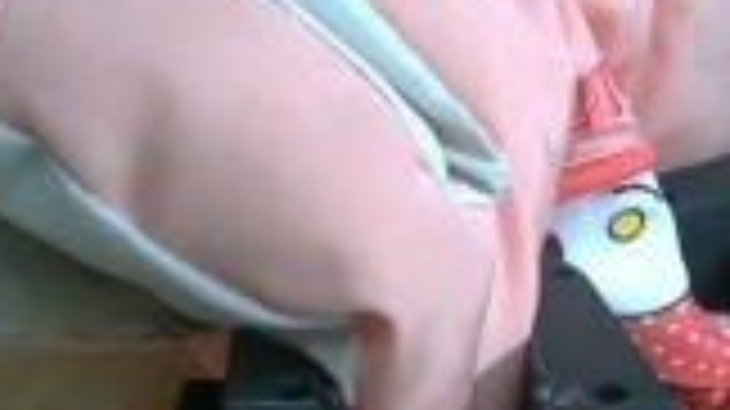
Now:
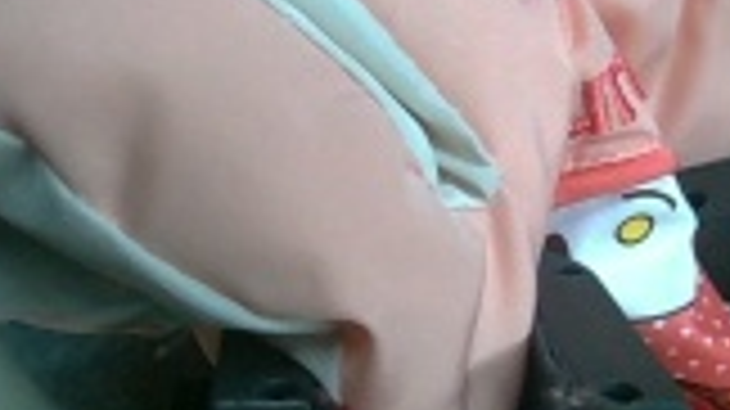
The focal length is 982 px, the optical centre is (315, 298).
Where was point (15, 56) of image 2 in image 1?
moved
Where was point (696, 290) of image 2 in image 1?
moved
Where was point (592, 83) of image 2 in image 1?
moved
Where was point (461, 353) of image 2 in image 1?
moved
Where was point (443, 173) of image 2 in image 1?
moved
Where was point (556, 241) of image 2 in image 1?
moved
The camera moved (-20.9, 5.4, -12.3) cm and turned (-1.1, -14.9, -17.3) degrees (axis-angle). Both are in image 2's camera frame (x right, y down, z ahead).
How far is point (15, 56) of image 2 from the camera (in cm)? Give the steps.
Match in image 1: it moved, so can't triangulate
Depth by eye: about 6.8 cm
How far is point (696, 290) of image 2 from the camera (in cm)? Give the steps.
Match in image 1: it moved, so can't triangulate
Depth by eye: about 9.1 cm
